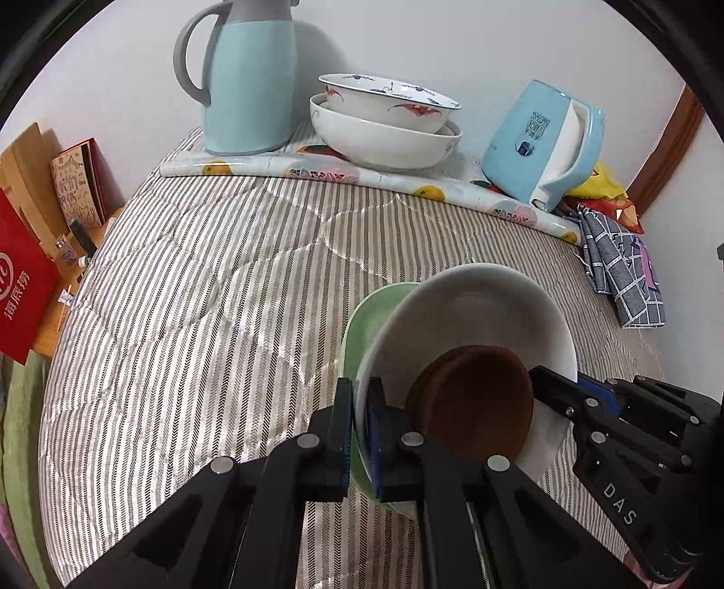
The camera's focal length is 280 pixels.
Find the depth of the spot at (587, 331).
Approx. 25.5 centimetres.
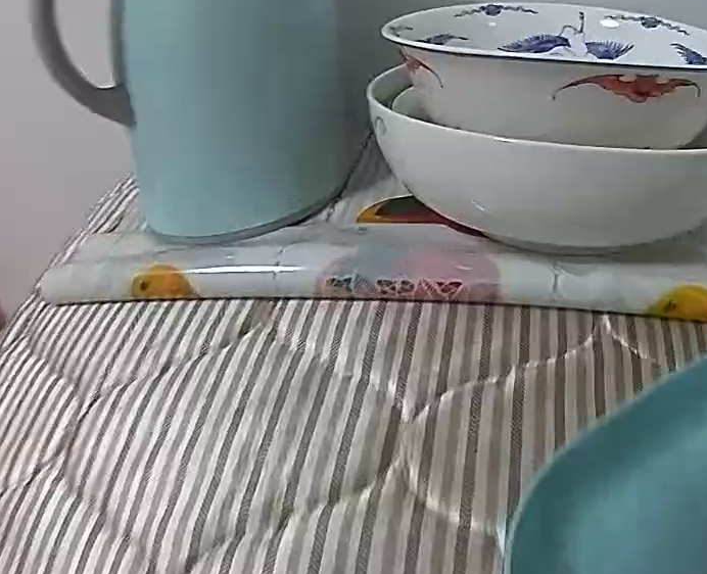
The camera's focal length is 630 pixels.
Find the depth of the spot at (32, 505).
Approx. 23.1 centimetres.
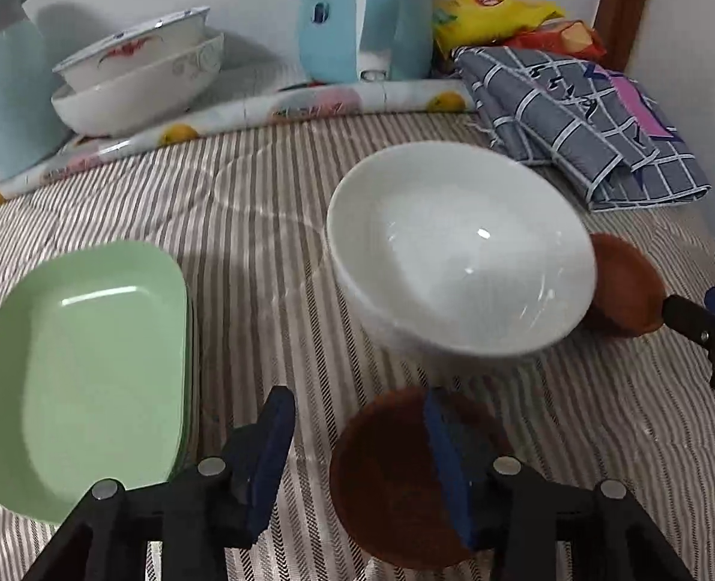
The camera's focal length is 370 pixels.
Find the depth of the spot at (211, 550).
Approx. 5.1 centimetres.
